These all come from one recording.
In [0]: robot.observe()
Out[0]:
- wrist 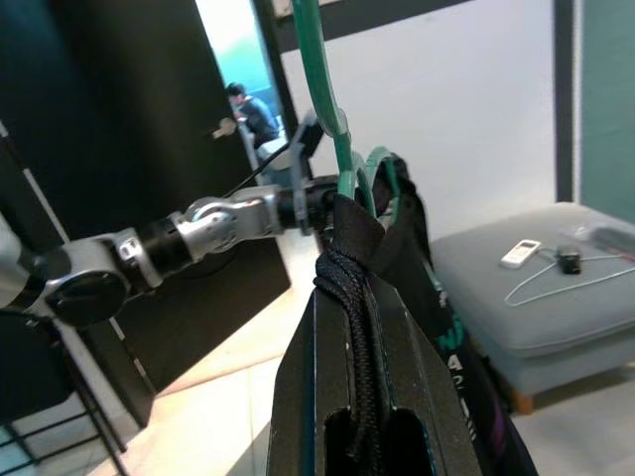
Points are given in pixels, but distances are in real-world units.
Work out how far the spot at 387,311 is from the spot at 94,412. 1.315 m
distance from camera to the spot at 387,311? 0.080 m
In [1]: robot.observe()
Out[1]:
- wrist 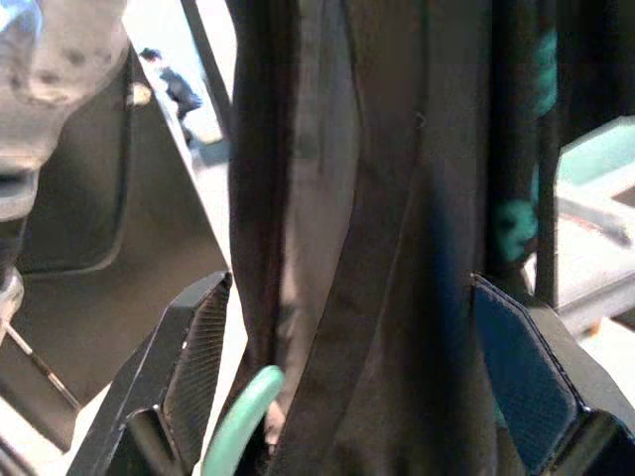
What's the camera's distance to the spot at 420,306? 0.106 m
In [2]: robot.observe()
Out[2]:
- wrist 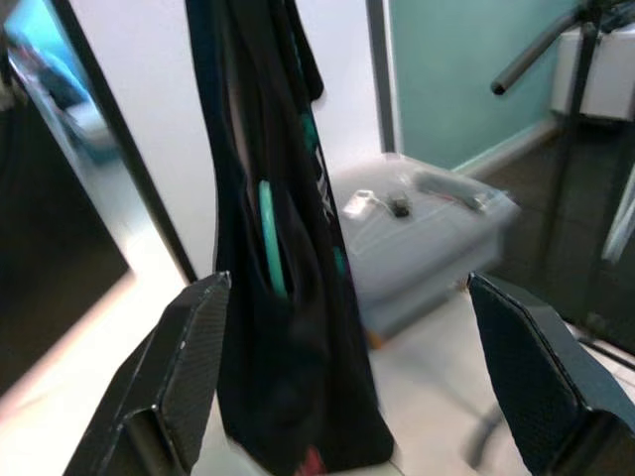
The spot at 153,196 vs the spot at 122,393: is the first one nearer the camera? no
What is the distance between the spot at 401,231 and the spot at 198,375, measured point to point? 0.844 m
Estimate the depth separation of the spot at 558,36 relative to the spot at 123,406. 0.383 m
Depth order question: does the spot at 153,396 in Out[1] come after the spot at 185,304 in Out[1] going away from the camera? no
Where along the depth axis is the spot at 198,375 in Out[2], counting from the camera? 0.082 m
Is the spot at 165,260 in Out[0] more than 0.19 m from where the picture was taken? yes
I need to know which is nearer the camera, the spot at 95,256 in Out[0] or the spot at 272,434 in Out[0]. the spot at 272,434 in Out[0]
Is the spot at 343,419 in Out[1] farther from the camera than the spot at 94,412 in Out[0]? no
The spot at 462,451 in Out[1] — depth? 0.110 m
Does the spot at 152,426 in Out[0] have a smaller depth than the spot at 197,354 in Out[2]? no
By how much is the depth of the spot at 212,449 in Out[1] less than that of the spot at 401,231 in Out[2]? 0.807 m
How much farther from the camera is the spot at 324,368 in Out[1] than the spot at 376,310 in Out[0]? 0.025 m
